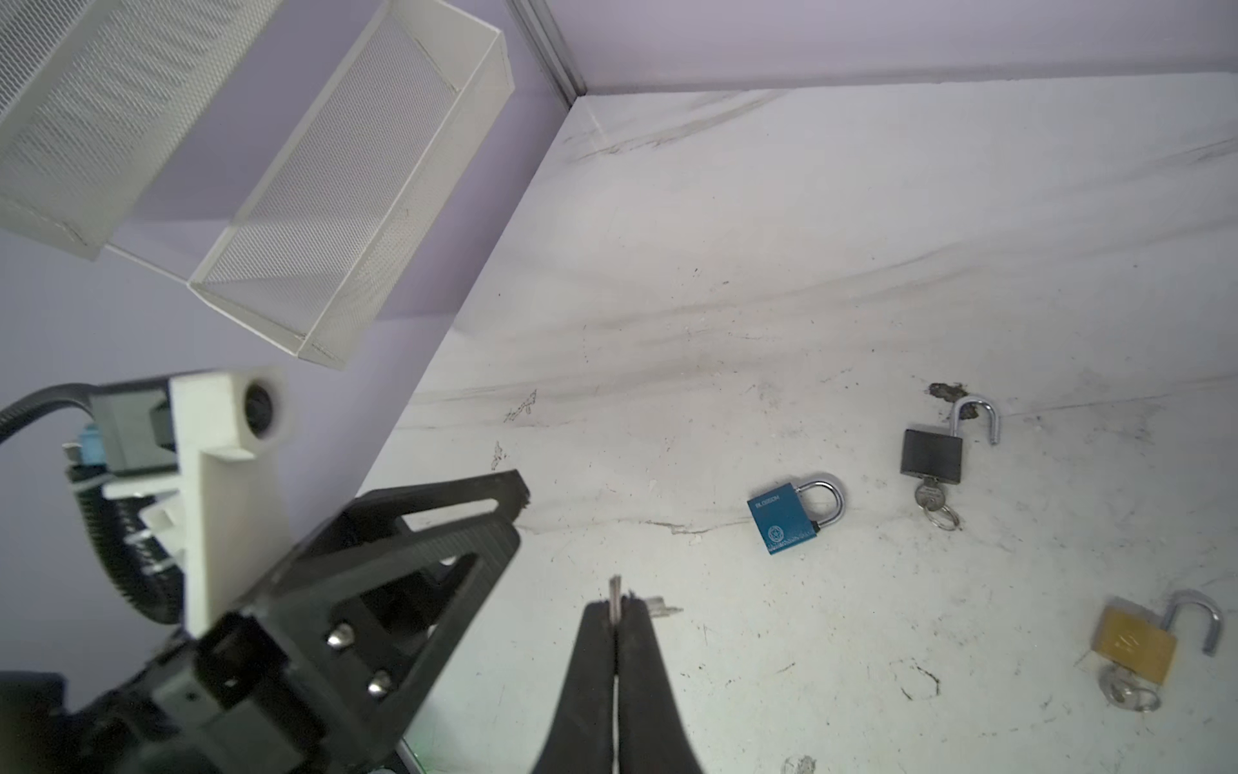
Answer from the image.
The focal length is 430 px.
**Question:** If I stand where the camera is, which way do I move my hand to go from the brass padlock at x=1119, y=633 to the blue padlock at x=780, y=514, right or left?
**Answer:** Left.

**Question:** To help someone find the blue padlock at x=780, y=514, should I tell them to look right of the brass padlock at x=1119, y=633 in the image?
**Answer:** No.

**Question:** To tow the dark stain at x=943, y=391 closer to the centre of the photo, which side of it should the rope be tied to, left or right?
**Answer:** Left.

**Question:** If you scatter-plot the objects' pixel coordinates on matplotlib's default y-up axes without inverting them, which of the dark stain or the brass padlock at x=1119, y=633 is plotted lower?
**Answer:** The dark stain.

